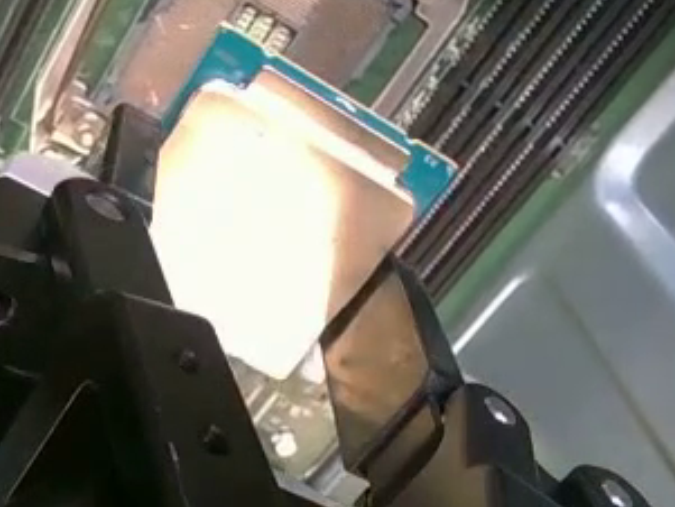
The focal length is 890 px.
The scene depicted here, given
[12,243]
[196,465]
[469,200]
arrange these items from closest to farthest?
[196,465] < [12,243] < [469,200]

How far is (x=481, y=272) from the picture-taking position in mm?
243

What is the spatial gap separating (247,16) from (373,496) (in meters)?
0.114

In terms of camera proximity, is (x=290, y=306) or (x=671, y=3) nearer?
(x=290, y=306)

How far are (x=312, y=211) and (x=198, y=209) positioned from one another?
0.060 ft

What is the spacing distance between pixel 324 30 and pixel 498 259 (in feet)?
0.262

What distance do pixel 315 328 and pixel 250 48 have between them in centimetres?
4.9

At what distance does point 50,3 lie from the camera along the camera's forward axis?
0.188 m

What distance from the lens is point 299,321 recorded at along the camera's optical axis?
15.2 cm

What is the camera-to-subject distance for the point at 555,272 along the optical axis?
23.0 cm

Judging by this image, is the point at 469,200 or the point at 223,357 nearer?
the point at 223,357

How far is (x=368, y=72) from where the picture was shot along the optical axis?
0.683ft

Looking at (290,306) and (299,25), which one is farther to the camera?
(299,25)

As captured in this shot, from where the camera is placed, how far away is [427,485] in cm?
11.6

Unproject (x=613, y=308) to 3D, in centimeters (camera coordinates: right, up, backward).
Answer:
(6.1, -1.2, -20.8)

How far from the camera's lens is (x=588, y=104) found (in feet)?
0.728

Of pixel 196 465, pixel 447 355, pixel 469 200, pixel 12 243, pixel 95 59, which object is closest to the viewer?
pixel 196 465

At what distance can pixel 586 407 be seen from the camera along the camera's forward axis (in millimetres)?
201

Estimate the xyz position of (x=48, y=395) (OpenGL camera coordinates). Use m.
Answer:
(-0.032, -0.016, -0.095)

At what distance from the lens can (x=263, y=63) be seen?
132 millimetres

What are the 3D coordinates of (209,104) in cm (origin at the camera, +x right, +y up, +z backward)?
(-1.9, 2.2, -13.3)

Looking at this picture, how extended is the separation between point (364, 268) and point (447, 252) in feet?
0.302

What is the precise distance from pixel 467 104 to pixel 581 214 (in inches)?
1.63
